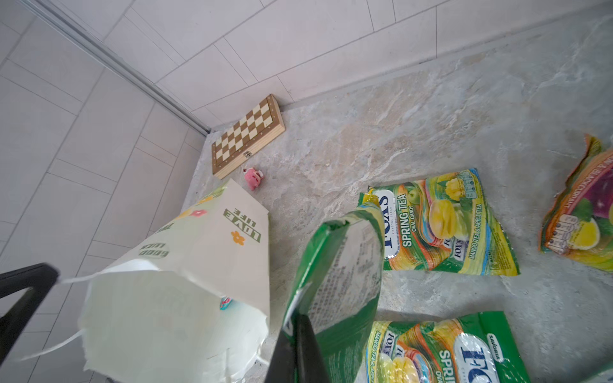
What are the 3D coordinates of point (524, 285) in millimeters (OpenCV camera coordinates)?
(260, 83, 243)

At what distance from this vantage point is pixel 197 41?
1.630ft

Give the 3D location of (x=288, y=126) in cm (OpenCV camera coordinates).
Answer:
(-1.8, -19.1, 55.2)

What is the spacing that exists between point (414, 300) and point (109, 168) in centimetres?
78.4

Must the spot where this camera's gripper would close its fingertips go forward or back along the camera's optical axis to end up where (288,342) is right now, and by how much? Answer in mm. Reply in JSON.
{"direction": "back", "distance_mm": 20}

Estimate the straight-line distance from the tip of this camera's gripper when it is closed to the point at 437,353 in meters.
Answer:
0.23

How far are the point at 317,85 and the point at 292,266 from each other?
1.361 ft

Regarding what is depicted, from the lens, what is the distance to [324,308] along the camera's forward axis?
0.307 ft

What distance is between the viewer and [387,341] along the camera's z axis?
26.6 centimetres

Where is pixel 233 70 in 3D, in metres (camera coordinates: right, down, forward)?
(-0.158, -0.327, 0.553)

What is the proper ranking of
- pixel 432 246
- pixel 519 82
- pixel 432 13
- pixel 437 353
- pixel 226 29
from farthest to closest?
1. pixel 226 29
2. pixel 432 13
3. pixel 519 82
4. pixel 432 246
5. pixel 437 353

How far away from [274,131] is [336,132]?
0.17 meters

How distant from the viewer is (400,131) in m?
0.38

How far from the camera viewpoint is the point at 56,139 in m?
0.52

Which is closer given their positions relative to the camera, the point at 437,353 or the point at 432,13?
the point at 437,353

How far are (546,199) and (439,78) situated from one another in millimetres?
240

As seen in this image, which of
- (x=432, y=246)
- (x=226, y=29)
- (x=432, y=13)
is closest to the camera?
(x=432, y=246)

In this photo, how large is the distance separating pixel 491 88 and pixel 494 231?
0.22m

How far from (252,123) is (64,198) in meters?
0.49

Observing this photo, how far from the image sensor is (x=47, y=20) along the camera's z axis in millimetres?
504

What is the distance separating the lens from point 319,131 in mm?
489

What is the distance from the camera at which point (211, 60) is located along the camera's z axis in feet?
1.77

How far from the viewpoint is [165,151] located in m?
0.72

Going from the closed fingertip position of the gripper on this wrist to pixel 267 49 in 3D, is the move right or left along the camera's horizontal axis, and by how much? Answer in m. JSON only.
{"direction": "left", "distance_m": 0.062}

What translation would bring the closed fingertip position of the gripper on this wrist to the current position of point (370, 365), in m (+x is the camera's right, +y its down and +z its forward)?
(0.096, 0.136, 0.176)

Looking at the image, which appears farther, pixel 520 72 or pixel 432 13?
pixel 432 13
